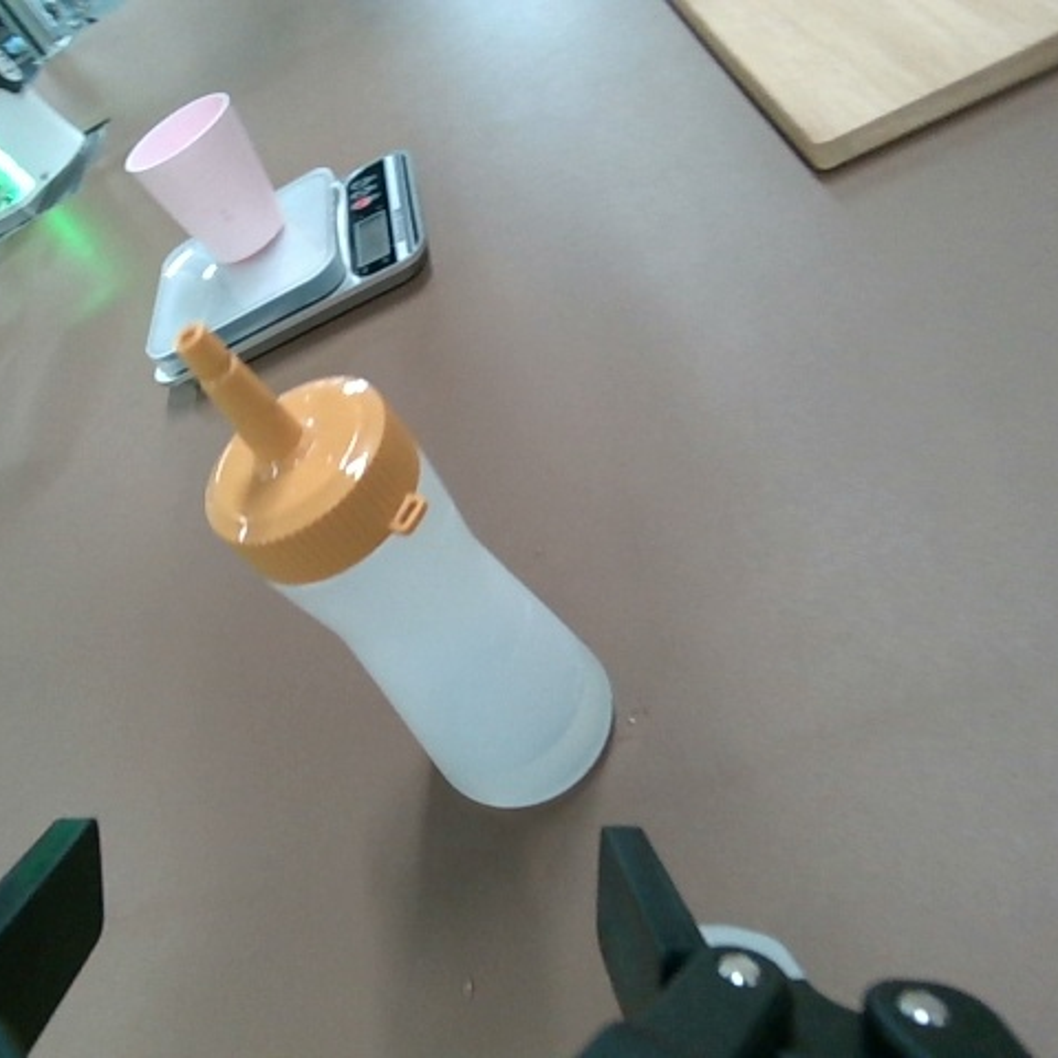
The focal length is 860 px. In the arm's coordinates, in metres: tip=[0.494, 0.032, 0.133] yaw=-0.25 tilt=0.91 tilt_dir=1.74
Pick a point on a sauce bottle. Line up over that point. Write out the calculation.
Sauce bottle: at (413, 591)
Spot straight below the gripper: (586, 978)
Offset right in the image ≈ 0.005 m (measured in the arm's xy plane; from this camera angle, the point appears left of the landing spot)
Offset up in the image ≈ 0.067 m
Image right, in the arm's axes = (cos(yaw), sin(yaw)) = (cos(-0.25), sin(-0.25)) = (0.969, -0.247)
Image up, in the arm's axes = (-sin(yaw), cos(yaw)) = (0.247, 0.969)
Move = offset right × image right + offset up × image up = 0.005 × (0.969, -0.247) + 0.067 × (0.247, 0.969) = (0.021, 0.064) m
Goal = tip + move = (0.494, 0.032) + (0.021, 0.064) = (0.515, 0.096) m
Length of the move = √(0.021² + 0.064²) = 0.067 m
Already lined up (within 0.02 m)? 0.067 ≥ 0.02, so no
